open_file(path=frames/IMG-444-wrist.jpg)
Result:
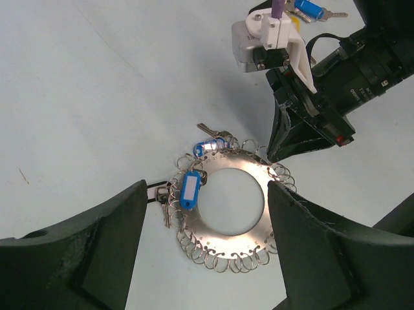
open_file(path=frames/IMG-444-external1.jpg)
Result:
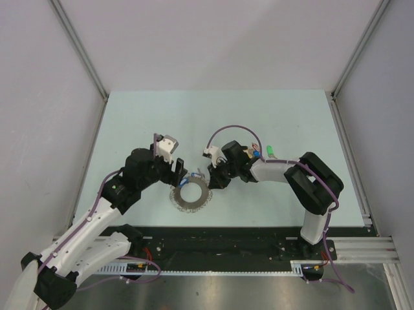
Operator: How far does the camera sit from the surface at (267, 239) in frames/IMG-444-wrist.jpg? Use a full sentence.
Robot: Along the camera's viewing axis, the surface at (267, 239) in frames/IMG-444-wrist.jpg is 12.4 in out.
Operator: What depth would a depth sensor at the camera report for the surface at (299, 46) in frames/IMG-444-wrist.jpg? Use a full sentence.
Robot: The surface at (299, 46) in frames/IMG-444-wrist.jpg lies at roughly 7.5 in from the camera.
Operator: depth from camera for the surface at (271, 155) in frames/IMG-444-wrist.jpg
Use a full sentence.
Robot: Seen from the camera, the surface at (271, 155) in frames/IMG-444-wrist.jpg lies at a depth of 12.1 in.
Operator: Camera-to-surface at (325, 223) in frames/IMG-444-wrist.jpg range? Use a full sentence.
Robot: The z-distance from the camera to the surface at (325, 223) in frames/IMG-444-wrist.jpg is 3.4 in.
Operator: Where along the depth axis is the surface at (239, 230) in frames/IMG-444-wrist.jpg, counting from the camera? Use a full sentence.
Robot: Along the camera's viewing axis, the surface at (239, 230) in frames/IMG-444-wrist.jpg is 12.4 in out.
